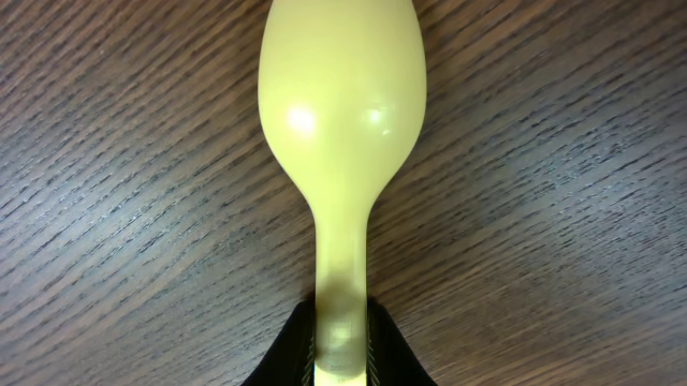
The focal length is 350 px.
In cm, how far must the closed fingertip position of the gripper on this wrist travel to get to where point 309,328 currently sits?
2.0

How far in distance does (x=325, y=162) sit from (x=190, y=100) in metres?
0.036

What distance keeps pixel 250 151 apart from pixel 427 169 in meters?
0.043

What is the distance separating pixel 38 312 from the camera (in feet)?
0.326

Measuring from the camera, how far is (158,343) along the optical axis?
102mm

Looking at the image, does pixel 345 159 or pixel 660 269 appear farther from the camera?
pixel 660 269

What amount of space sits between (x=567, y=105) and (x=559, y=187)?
2.0cm

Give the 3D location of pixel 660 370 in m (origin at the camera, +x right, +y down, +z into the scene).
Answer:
(0.094, 0.053, 0.102)

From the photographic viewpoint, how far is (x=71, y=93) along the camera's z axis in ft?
0.264

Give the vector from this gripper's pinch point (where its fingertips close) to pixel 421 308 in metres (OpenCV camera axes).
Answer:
(0.023, -0.002, 0.002)

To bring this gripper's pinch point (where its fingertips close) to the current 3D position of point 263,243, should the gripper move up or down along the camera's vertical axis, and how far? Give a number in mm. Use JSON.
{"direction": "up", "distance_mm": 21}

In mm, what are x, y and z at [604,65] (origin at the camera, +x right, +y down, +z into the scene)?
(59, -28, 77)

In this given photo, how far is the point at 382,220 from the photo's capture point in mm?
89

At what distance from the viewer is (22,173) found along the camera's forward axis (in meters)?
0.086

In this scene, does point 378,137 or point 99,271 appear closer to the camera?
point 378,137

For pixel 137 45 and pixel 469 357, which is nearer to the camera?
pixel 137 45

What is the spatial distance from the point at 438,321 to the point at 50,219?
107 millimetres

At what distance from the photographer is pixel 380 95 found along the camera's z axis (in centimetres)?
6.8

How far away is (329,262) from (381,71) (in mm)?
44

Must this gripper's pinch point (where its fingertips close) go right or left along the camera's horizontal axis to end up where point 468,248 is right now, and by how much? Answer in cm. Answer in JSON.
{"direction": "right", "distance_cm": 3.4}

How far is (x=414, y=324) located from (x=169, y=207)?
7.4 centimetres

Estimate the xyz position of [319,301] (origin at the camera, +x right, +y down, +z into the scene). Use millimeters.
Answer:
(-5, 27, 86)

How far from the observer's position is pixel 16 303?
0.321ft

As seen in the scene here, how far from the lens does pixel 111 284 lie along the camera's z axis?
9.6 centimetres

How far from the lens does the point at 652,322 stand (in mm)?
97
